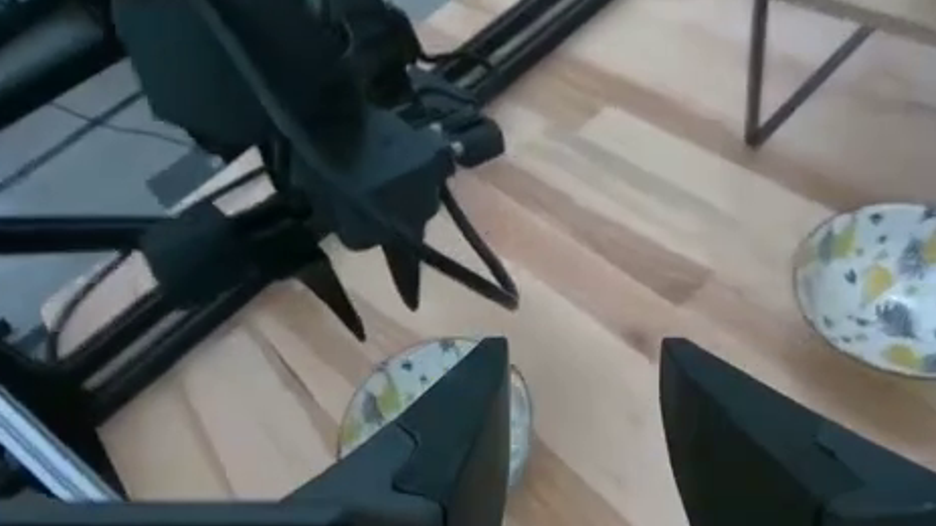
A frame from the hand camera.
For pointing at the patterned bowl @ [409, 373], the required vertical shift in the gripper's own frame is down.
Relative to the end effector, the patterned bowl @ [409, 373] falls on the left.
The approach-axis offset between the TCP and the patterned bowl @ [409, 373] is 10.9 in.
